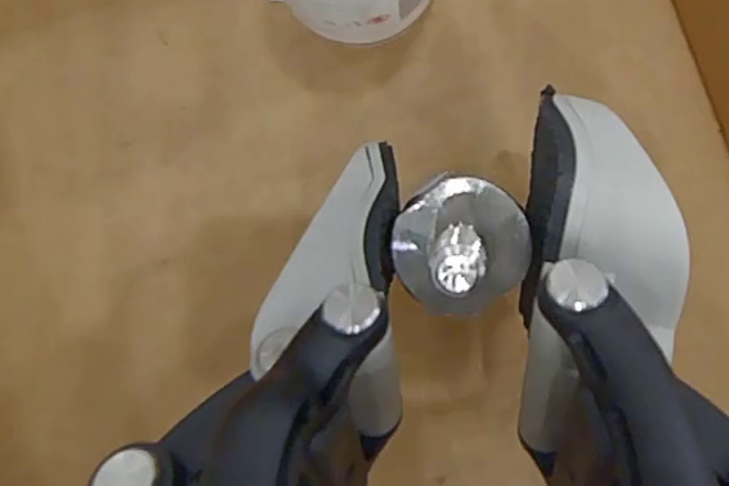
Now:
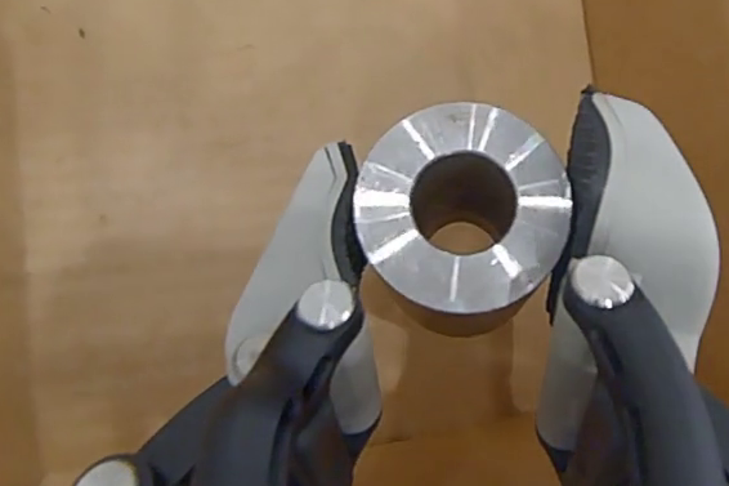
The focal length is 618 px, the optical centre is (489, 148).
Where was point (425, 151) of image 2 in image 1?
moved
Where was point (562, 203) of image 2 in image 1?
moved
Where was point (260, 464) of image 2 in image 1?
on the gripper
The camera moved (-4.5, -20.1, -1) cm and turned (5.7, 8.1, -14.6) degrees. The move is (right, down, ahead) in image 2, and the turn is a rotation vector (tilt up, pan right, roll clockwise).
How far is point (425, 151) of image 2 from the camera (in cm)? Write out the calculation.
In image 1: it moved, so can't triangulate
Depth by eye ≈ 11.4 cm
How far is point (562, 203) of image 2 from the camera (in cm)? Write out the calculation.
In image 1: it moved, so can't triangulate
Depth by eye ≈ 11.2 cm
